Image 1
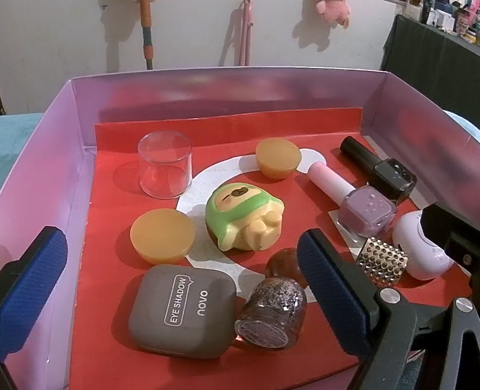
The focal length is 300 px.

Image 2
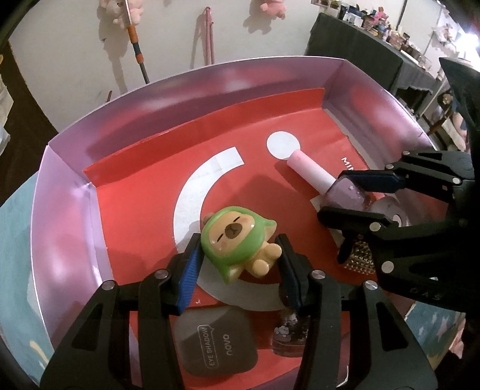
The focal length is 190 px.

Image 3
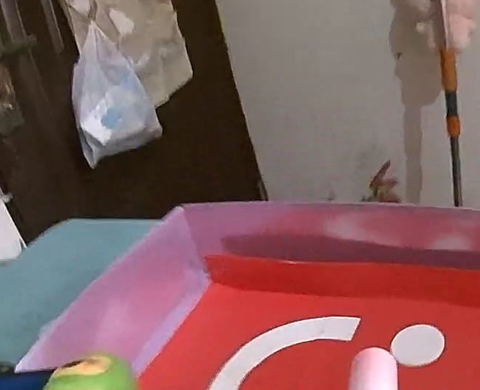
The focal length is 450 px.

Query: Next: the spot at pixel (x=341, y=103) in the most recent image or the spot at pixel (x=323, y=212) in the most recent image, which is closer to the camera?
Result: the spot at pixel (x=323, y=212) in the most recent image
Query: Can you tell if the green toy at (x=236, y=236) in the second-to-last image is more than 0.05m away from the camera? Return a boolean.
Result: true
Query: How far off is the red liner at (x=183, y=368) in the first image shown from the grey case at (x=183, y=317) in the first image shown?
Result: 0.028m
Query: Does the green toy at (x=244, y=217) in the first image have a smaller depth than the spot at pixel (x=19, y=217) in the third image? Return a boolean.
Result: true
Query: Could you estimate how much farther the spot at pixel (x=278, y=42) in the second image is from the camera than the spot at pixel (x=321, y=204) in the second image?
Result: 0.770m
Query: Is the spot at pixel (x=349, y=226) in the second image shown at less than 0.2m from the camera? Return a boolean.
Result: true
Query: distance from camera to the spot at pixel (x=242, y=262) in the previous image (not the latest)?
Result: 0.092m
